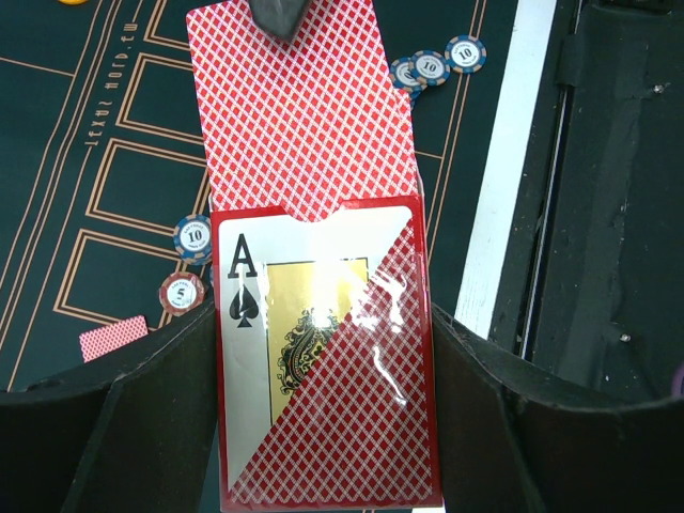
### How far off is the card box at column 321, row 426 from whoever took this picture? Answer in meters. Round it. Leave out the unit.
0.12

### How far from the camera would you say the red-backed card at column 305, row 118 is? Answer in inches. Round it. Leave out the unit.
5

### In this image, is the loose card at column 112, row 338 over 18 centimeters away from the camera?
Yes.

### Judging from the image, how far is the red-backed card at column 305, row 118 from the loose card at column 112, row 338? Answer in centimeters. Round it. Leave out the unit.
33

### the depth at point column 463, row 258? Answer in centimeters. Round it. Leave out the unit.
38

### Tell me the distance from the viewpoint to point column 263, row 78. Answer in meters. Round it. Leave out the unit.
0.13

